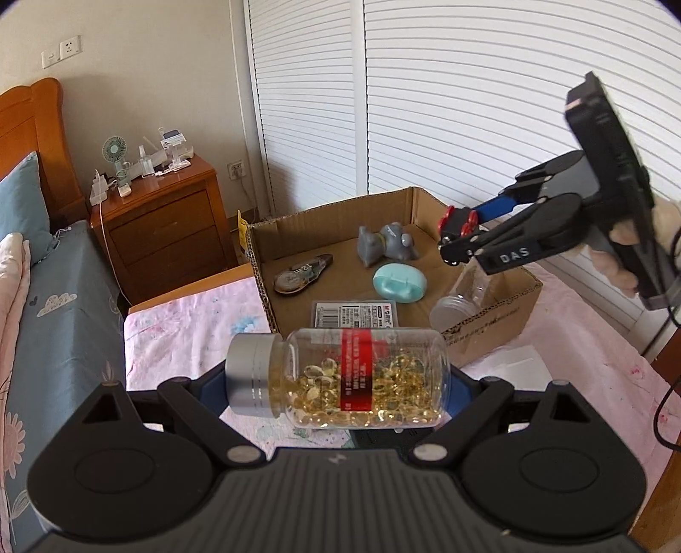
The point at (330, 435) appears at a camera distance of 25cm.
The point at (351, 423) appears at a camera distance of 12cm.
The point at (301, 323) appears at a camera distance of 34cm.
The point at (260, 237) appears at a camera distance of 39cm.
